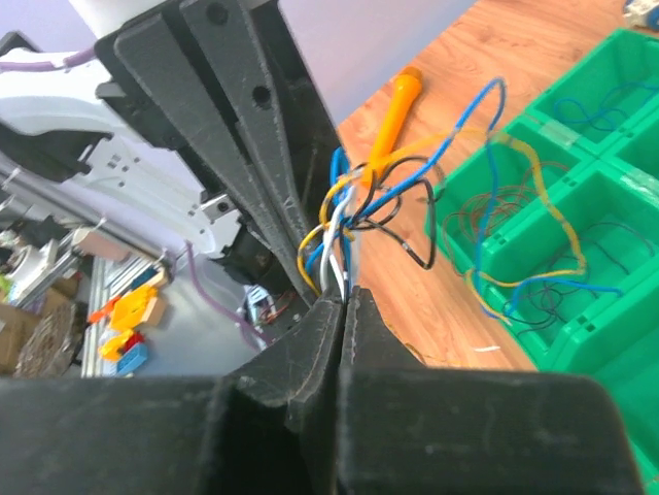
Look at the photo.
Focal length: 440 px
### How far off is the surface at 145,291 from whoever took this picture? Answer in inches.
37.0in

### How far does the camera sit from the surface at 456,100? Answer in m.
0.705m

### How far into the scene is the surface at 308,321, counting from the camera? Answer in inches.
4.3in

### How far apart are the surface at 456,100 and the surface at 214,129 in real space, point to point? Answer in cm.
62.1cm

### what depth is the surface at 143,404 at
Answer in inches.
1.3in

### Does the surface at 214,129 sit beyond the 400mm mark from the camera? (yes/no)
No

